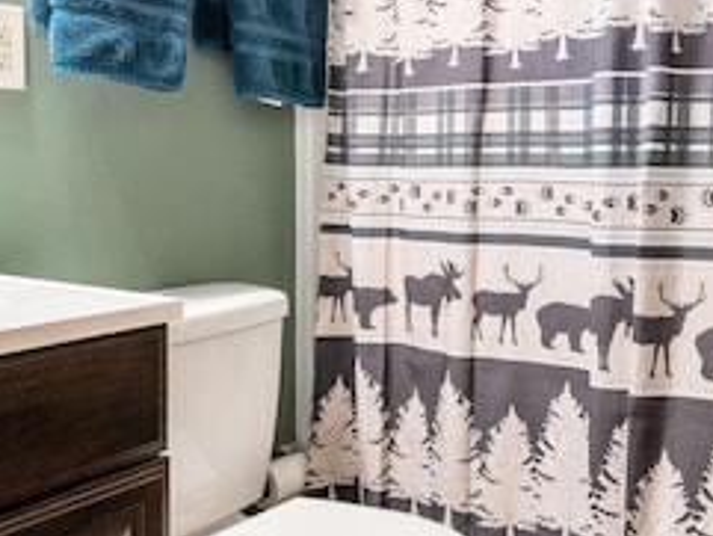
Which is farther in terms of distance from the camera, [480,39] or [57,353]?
[480,39]

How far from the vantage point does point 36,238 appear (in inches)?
58.1

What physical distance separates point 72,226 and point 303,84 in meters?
0.51

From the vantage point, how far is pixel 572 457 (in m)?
1.53

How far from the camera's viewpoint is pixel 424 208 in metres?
1.70

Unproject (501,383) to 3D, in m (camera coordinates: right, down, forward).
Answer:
(0.25, 0.20, 1.62)

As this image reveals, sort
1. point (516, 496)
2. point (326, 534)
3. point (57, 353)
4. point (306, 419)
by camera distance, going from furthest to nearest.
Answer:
point (306, 419)
point (516, 496)
point (326, 534)
point (57, 353)

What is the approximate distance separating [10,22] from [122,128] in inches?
9.7

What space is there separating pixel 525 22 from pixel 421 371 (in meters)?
0.64

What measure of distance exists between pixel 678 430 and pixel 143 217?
95cm

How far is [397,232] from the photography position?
1.74m

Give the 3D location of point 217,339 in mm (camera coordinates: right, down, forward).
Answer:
(-214, 111, 1444)

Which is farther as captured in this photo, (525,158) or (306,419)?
(306,419)

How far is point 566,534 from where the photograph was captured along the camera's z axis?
154cm

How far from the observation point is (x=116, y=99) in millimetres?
1571

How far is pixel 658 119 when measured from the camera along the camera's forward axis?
1376 millimetres

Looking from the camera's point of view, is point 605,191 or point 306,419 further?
point 306,419

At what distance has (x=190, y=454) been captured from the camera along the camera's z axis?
1428 millimetres

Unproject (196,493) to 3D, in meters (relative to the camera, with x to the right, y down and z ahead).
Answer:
(-0.25, 0.35, 1.44)

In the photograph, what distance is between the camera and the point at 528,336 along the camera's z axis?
1.59 metres

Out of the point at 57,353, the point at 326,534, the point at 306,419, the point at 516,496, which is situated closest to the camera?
the point at 57,353

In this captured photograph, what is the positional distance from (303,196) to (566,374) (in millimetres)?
670

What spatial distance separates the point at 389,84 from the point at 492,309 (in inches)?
18.4
